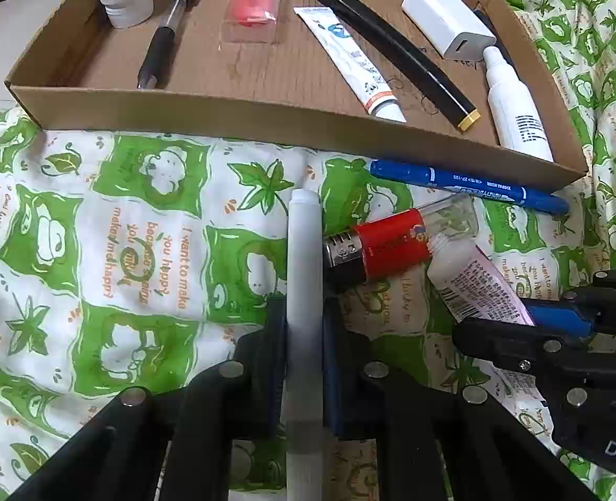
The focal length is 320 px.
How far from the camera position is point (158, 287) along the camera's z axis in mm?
100

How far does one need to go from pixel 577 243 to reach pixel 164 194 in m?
0.228

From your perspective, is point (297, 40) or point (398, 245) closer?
point (398, 245)

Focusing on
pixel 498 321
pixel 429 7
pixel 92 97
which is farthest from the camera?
pixel 429 7

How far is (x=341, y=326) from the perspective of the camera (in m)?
0.099

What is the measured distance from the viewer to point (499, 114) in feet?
0.489

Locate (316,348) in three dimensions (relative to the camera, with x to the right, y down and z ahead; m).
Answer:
(0.003, 0.032, 0.101)

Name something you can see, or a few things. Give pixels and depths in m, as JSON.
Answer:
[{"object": "white pen", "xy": [303, 279], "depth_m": 0.109}]

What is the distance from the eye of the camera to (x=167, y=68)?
0.129 m

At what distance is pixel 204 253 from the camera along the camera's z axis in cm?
10.9

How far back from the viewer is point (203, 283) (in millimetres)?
106

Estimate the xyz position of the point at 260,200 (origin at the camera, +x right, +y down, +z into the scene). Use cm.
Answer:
(-1.8, -1.9, 12.0)

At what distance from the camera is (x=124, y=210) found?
0.102m

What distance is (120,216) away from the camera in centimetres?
10.0

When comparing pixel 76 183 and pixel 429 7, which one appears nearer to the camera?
pixel 76 183

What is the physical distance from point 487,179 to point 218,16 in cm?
17.4

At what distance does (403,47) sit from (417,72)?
16mm

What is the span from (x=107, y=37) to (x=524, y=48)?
28.0cm
